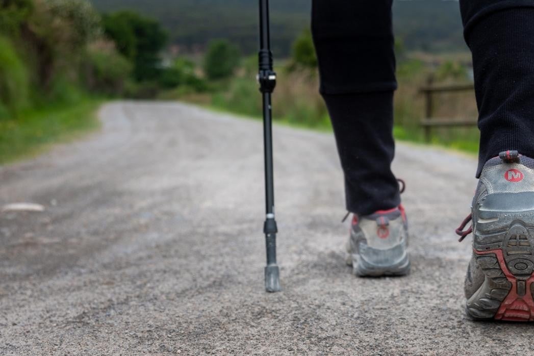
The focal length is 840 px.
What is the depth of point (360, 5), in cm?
120.7
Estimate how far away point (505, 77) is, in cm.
96.0
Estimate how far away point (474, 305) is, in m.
0.998
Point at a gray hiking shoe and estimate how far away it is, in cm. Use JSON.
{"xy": [514, 244], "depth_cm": 92.5}
